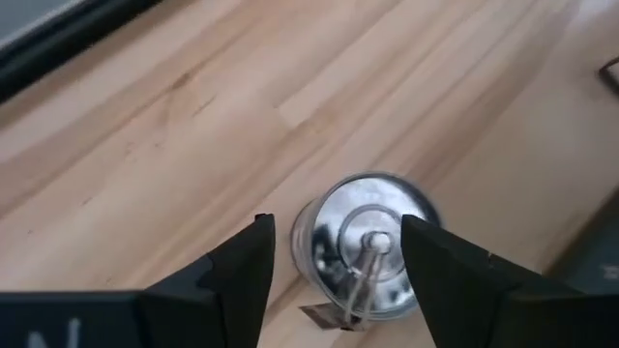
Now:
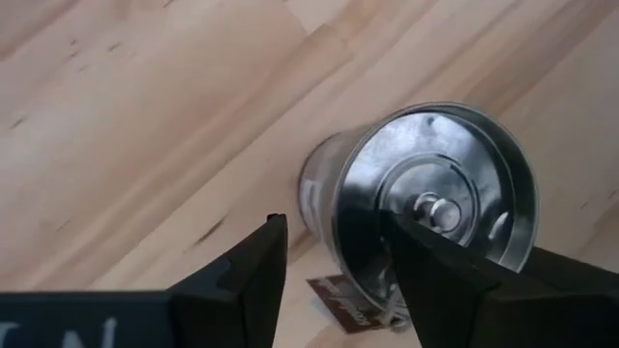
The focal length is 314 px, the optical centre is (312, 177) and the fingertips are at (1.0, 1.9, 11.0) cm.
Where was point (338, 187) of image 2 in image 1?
[311, 227]
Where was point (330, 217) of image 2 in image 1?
[309, 250]
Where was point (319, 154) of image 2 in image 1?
[304, 211]
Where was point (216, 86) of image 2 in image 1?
[227, 168]
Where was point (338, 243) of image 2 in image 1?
[315, 268]
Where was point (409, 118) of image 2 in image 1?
[356, 182]
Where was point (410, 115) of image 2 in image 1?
[356, 183]
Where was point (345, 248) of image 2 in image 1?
[321, 272]
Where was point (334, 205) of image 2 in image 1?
[309, 240]
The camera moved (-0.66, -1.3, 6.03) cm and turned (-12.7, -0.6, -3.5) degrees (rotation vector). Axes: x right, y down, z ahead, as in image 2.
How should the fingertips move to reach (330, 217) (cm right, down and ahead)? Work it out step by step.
In image 1: (309, 250)
Lens distortion: small
Corrected for the turn = (309, 250) rotated by (12.7, 0.6, 3.5) degrees = (310, 179)
Shift in y = 179 - 217 = -38 px
Pixels from centre = 179 - 177 = 2 px
Depth = (focal length * move down - pixels from centre * move ahead) / shift = (314 * (-1.3) - 2 * 6.03) / (-38) = (-408.2 - 12.06) / (-38) = -420.26 / (-38) = 11.1 cm
Right of the camera = (x - centre x) * depth / focal length = (330 - 312) * 11.1 / 314 = 0.6 cm
Down from the camera = (y - centre y) * depth / focal length = (217 - 177) * 11.1 / 314 = 1.4 cm
From the fingertips = (right, down, depth) - fingertips = (0.6, 1.4, 11.1) - (1.0, 1.9, 11.0) = (-0.4, -0.5, 0.1) cm
Is that point where the fingertips would close? yes
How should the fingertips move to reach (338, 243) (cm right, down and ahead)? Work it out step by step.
In image 1: (315, 268)
Lens distortion: small
Corrected for the turn = (315, 268) rotated by (12.7, 0.6, 3.5) degrees = (315, 196)
Shift in y = 196 - 243 = -47 px
Pixels from centre = 196 - 177 = 19 px
Depth = (focal length * move down - pixels from centre * move ahead) / shift = (314 * (-1.3) - 19 * 6.03) / (-47) = (-408.2 - 114.57) / (-47) = -522.77 / (-47) = 11.1 cm
Right of the camera = (x - centre x) * depth / focal length = (338 - 312) * 11.1 / 314 = 0.9 cm
Down from the camera = (y - centre y) * depth / focal length = (243 - 177) * 11.1 / 314 = 2.3 cm
From the fingertips = (right, down, depth) - fingertips = (0.9, 2.3, 11.1) - (1.0, 1.9, 11.0) = (-0.1, 0.4, 0.1) cm
Is that point where the fingertips would close? yes
